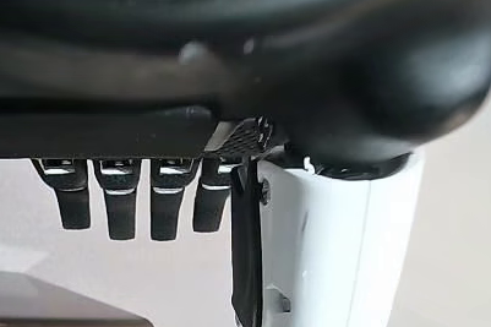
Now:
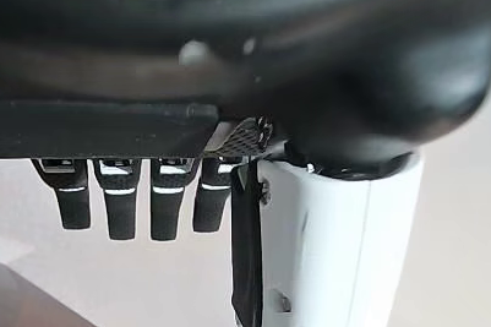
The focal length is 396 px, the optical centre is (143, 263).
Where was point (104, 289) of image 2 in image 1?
[126, 284]
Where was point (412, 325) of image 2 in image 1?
[448, 268]
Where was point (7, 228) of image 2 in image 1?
[20, 237]
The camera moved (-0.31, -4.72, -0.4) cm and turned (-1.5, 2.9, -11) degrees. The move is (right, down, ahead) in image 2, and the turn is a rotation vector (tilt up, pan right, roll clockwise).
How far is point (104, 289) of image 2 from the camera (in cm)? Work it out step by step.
Same point in image 1: (126, 284)
Lens distortion: small
Corrected for the turn = (126, 284) rotated by (1.5, -2.9, 11) degrees = (103, 268)
Shift in y = 268 - 289 = -21 px
Pixels from centre = 268 - 263 = 5 px
Depth = (focal length * move down - pixels from centre * move ahead) / shift = (396 * (-4.72) - 5 * (-0.4)) / (-21) = (-1869.12 - (-2)) / (-21) = -1867.12 / (-21) = 88.9 cm
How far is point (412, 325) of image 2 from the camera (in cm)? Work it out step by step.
Same point in image 1: (448, 268)
Lens distortion: small
Corrected for the turn = (448, 268) rotated by (1.5, -2.9, 11) degrees = (412, 312)
Shift in y = 312 - 325 = -13 px
Pixels from centre = 312 - 263 = 49 px
Depth = (focal length * move down - pixels from centre * move ahead) / shift = (396 * (-4.72) - 49 * (-0.4)) / (-13) = (-1869.12 - (-19.6)) / (-13) = -1849.52 / (-13) = 142.3 cm
